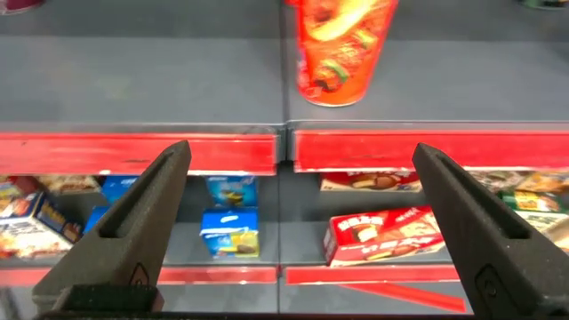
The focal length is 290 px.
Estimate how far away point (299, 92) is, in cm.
29.0
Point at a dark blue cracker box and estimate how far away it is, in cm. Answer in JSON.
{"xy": [229, 225], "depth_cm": 49.9}
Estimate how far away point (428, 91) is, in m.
0.29
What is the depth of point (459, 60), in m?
0.32
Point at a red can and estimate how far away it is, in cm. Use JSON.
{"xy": [342, 26], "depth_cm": 21.7}
